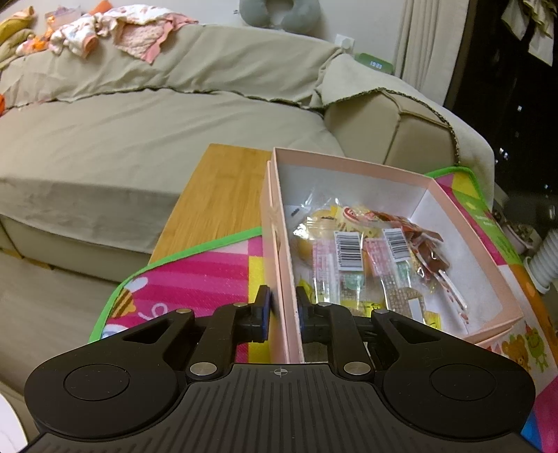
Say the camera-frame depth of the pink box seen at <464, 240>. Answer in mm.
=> The depth is 211 mm.
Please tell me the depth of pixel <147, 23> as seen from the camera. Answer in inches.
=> 25 in or so.
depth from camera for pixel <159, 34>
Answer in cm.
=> About 67 cm from the camera.
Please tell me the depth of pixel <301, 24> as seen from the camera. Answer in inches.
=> Pixel <301, 24> sits about 31 in away.
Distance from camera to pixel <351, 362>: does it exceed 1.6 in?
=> yes
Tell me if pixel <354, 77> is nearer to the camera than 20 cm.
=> no
